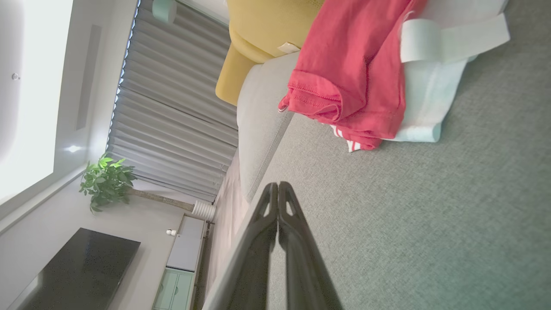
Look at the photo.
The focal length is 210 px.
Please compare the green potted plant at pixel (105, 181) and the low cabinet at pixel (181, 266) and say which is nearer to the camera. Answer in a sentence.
Of the green potted plant at pixel (105, 181) and the low cabinet at pixel (181, 266), the camera is closer to the low cabinet.
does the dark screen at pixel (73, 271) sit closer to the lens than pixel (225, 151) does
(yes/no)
Yes.
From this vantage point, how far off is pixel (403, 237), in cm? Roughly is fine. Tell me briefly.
The camera sees pixel (403, 237) at a depth of 14 cm.
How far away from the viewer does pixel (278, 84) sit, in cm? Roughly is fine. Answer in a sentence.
From where the picture was taken, pixel (278, 84) is about 76 cm away.
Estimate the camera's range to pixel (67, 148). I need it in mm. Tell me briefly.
The depth of pixel (67, 148) is 3119 mm.
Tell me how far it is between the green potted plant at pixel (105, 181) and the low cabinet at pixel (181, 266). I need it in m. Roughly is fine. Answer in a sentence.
The actual distance between the green potted plant at pixel (105, 181) and the low cabinet at pixel (181, 266) is close to 1.77 m.
